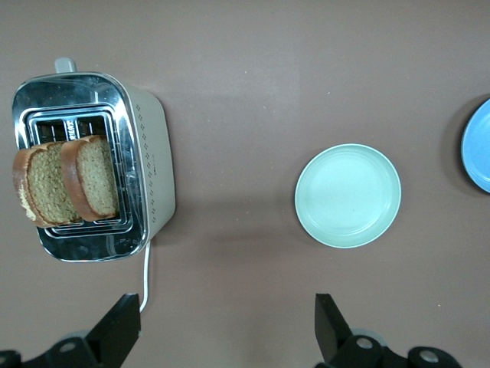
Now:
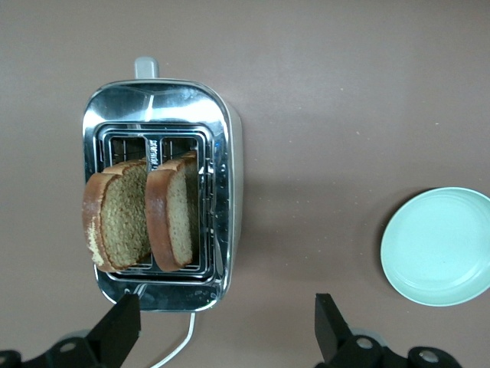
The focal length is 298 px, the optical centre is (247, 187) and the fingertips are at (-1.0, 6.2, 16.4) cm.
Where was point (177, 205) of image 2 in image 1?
[92, 168]
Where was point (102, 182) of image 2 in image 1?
[27, 153]
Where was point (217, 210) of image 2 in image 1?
[126, 171]
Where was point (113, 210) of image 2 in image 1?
[40, 176]
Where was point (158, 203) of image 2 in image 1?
[71, 164]
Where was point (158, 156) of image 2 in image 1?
[76, 132]
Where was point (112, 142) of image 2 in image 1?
[39, 126]
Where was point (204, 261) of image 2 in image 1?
[123, 214]
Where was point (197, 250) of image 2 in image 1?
[117, 206]
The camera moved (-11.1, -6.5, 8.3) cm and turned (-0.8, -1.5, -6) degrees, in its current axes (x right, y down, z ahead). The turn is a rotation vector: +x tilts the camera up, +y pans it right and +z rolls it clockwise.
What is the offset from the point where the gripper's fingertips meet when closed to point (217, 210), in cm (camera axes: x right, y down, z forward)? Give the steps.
Match in image 1: (126, 171)
Lens distortion: small
Without the rotation = (126, 171) rotated by (0.8, 1.5, 6) degrees = (137, 155)
Disparity in x = 137 - 217 = -80 px
Pixels from centre = 137 - 247 = -110 px
Depth = (focal length × move right - pixels from centre × move ahead) / disparity = (298 × (-11.1) - (-110) × 8.3) / (-80) = (-3307.8 - (-913)) / (-80) = -2394.8 / (-80) = 29.9 cm
Right of the camera = (x - centre x) × depth / focal length = (217 - 247) × 29.9 / 298 = -3.0 cm
Down from the camera = (y - centre y) × depth / focal length = (210 - 187) × 29.9 / 298 = 2.3 cm
Offset = (right, down, depth) - fingertips = (-3.0, 2.3, 29.9) - (-1.0, 6.2, 16.4) = (-2.0, -3.9, 13.5) cm
Would closing now pinch that exact spot? no
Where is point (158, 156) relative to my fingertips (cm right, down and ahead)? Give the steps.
Match in image 1: (76, 132)
Lens distortion: small
Without the rotation = (76, 132) rotated by (0.8, 1.5, 6) degrees = (92, 112)
Disparity in x = 92 - 158 = -66 px
Pixels from centre = 92 - 247 = -155 px
Depth = (focal length × move right - pixels from centre × move ahead) / disparity = (298 × (-11.1) - (-155) × 8.3) / (-66) = (-3307.8 - (-1286.5)) / (-66) = -2021.3 / (-66) = 30.6 cm
Right of the camera = (x - centre x) × depth / focal length = (158 - 247) × 30.6 / 298 = -9.1 cm
Down from the camera = (y - centre y) × depth / focal length = (156 - 187) × 30.6 / 298 = -3.2 cm
Offset = (right, down, depth) - fingertips = (-9.1, -3.2, 30.6) - (-1.0, 6.2, 16.4) = (-8.1, -9.4, 14.2) cm
Would closing now pinch that exact spot? no
